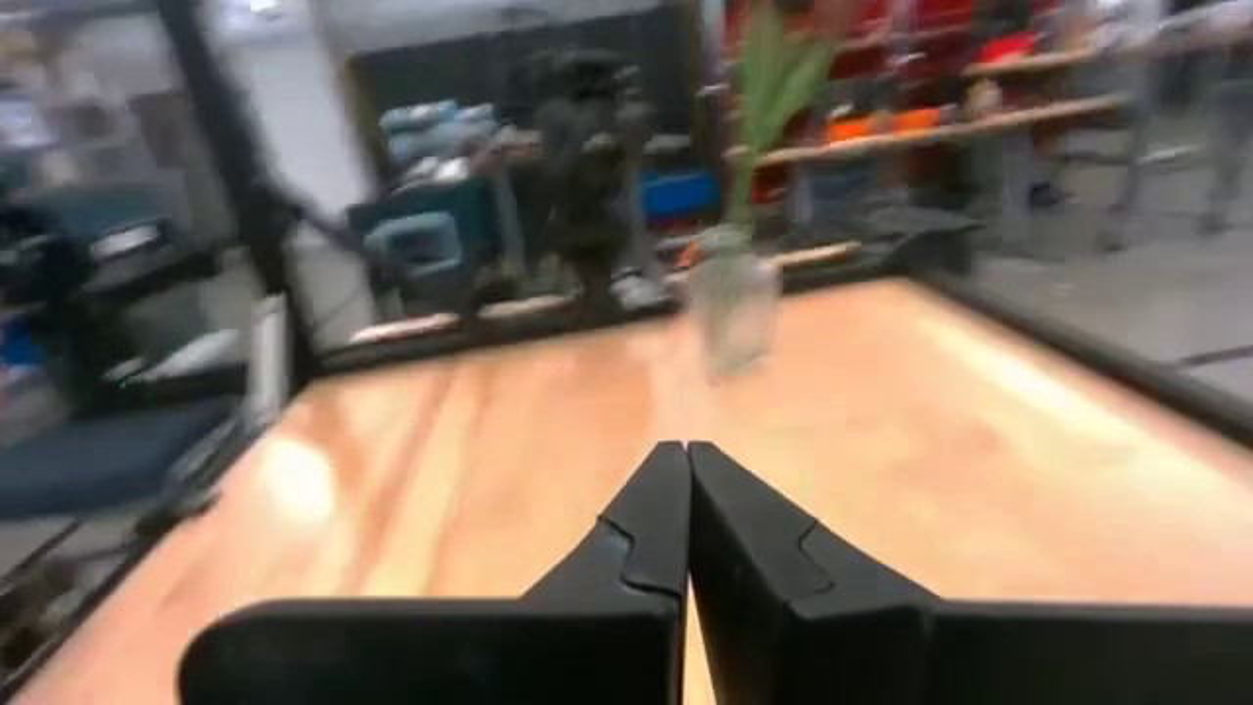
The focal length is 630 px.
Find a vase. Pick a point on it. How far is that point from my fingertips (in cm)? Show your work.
Where the fingertips would meet: at (690, 464), depth: about 10.9 cm
Vase: at (733, 281), depth: about 56.8 cm
Ahead = object depth - fingertip depth = 56.8 - 10.9 = 45.9 cm
Right of the fingertips: about 8.3 cm
Down from the fingertips: about -8.7 cm
Straight-line distance = sqrt(ahead^2 + right^2 + down^2) = sqrt(45.9^2 + 8.3^2 + (-8.7)^2) = 47.4 cm
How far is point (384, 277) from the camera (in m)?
0.726
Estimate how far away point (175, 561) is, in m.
0.448
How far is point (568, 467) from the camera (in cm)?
48.3
